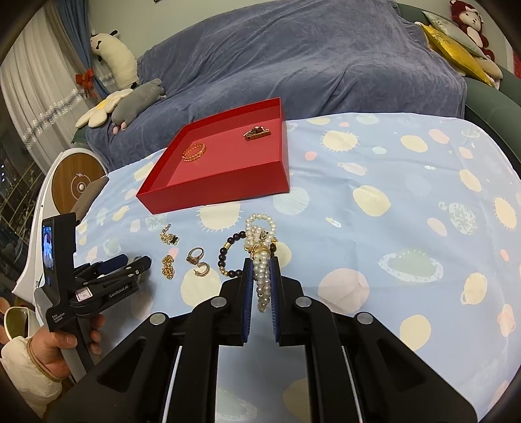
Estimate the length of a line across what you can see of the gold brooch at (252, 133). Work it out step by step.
True size ~ 5.0 cm
Edge pixels: (243, 136), (268, 129)
Size in pixels = sqrt((268 - 243)**2 + (136 - 129)**2) = 26 px
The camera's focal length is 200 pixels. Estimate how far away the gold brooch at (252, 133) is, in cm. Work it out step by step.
Distance = focal length * true size / size in pixels = 200 * 5.0 / 26 = 38.5 cm
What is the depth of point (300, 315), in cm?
7.1
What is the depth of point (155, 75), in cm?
114.7
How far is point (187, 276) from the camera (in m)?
0.218
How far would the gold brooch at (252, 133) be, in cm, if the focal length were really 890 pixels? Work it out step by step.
Distance = focal length * true size / size in pixels = 890 * 5.0 / 26 = 171.2 cm
